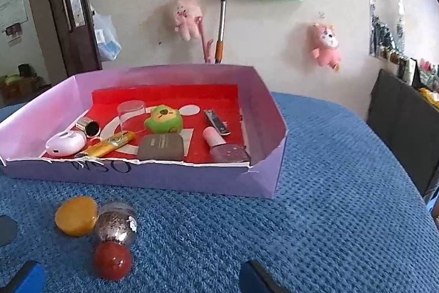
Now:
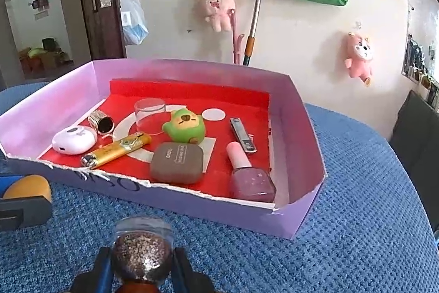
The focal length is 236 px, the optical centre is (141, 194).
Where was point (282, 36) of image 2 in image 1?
[249, 36]
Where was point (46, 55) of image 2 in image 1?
[23, 81]
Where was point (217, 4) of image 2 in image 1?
[184, 14]
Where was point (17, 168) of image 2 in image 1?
[16, 172]
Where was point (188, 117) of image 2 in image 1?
[166, 111]
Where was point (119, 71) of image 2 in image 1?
[99, 82]
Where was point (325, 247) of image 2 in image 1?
[305, 201]
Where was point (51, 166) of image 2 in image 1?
[50, 161]
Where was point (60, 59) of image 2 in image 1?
[36, 84]
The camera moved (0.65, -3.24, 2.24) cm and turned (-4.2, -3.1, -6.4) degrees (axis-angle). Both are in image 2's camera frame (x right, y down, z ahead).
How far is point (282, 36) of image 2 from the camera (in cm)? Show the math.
In image 1: (249, 36)
Lens distortion: too large to triangulate
Depth ≈ 77.9 cm
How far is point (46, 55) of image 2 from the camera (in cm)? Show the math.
In image 1: (23, 81)
Lens distortion: too large to triangulate
Depth ≈ 346.9 cm
